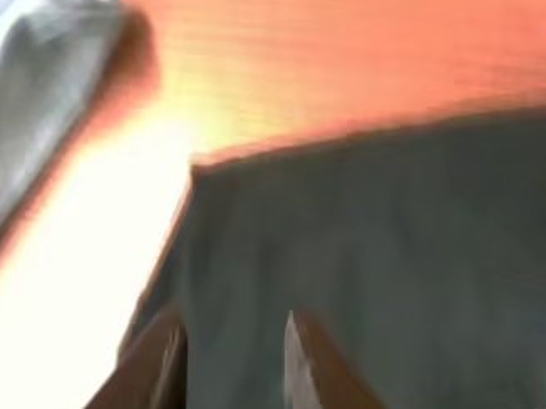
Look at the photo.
To slide the garment at [520, 253] toward the centre of the photo, which side of it should I push, right or left?

right

Would panning the wrist camera slightly right bring the garment at [520, 253] nearer the image centre?

yes

